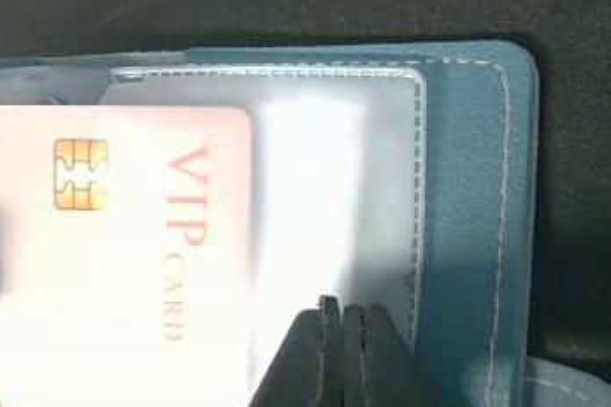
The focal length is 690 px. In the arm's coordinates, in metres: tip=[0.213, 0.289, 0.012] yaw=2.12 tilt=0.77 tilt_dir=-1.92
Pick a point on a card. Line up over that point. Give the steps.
Card: at (74, 404)
Spot straight below the gripper: (369, 336)
Offset right in the picture ≈ -0.047 m
Offset up in the picture ≈ -0.013 m
Picture right, in the arm's axes = (cos(yaw), sin(yaw)) = (cos(2.12), sin(2.12)) = (-0.522, 0.853)
Picture up, in the arm's axes = (-sin(yaw), cos(yaw)) = (-0.853, -0.522)
Move = offset right × picture right + offset up × picture up = -0.047 × (-0.522, 0.853) + (-0.013) × (-0.853, -0.522) = (0.036, -0.033) m
Target = tip + move = (0.213, 0.289) + (0.036, -0.033) = (0.249, 0.256) m
Distance to move = √(0.036² + (-0.033)²) = 0.049 m
Lined up to begin with (within 0.02 m)? 0.049 ≥ 0.02, so no
